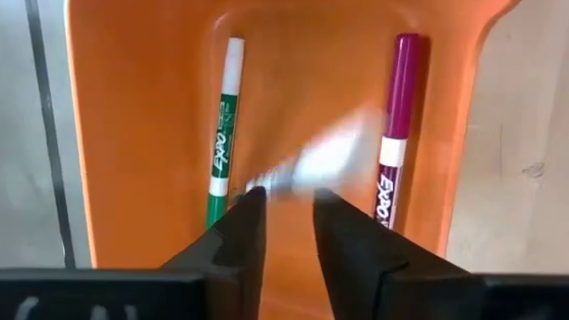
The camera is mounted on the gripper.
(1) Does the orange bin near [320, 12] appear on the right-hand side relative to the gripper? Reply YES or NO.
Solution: YES
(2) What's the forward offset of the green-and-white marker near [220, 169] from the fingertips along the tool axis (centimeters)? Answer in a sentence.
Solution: Ignoring sideways offset, the green-and-white marker near [220, 169] is ahead of the fingertips along the gripper's axis by 7.6 cm.
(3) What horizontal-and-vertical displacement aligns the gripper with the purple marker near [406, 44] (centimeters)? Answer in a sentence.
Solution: Depth aside, aligning with the purple marker near [406, 44] needs a move of 5.1 cm right and 4.9 cm up.
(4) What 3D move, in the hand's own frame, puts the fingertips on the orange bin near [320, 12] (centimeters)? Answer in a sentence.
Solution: The TCP reaches the orange bin near [320, 12] after a tool-frame translation of 1.6 cm right, 6.2 cm up and 7.3 cm forward.
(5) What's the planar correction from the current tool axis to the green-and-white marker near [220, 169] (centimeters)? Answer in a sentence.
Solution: Aligning the claw with the green-and-white marker near [220, 169] in the gripper's own frame takes 3.6 cm left and 2.0 cm down.
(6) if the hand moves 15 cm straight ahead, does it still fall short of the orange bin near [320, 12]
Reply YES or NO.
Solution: NO
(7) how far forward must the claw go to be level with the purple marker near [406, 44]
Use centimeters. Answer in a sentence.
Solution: The forward offset of the purple marker near [406, 44] from the gripper's fingertips along the gripper's pointing direction is 5.2 cm.
